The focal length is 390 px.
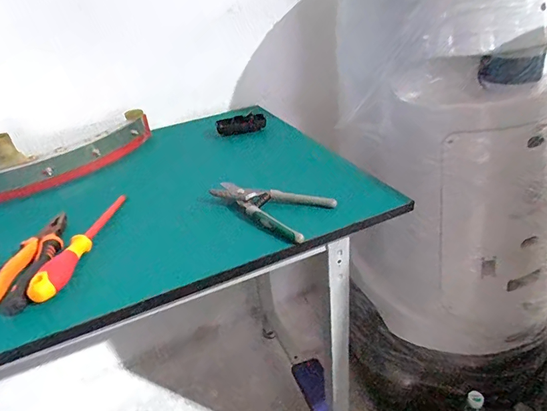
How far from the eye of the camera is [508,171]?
2.382 ft

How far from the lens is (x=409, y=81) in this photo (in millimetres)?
732

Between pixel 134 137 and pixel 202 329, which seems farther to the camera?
pixel 202 329

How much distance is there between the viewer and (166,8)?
1.095 meters

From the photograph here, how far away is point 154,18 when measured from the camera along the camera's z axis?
1120mm

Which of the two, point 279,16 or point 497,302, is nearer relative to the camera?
point 497,302

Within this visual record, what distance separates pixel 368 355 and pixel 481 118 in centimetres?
65.7

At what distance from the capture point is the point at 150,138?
0.882m

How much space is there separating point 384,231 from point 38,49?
1138 millimetres

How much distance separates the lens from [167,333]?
4.372ft

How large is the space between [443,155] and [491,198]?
129mm

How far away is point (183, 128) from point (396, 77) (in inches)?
18.32

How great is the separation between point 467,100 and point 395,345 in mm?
638

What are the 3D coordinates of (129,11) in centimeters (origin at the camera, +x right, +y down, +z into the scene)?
(-41.4, -55.8, 112.6)

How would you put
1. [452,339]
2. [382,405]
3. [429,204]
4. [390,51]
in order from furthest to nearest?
[382,405], [452,339], [429,204], [390,51]

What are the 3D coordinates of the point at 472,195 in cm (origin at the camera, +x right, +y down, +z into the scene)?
(38.6, -2.0, 75.9)

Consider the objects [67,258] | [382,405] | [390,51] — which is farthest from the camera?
[382,405]

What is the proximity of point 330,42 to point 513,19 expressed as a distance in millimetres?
478

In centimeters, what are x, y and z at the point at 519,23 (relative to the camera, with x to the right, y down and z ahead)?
(34.3, -25.3, 54.5)

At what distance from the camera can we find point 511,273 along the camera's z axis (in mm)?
855

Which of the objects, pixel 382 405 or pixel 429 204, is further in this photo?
pixel 382 405

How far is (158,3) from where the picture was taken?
43.12 inches

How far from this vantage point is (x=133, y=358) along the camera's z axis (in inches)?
51.61
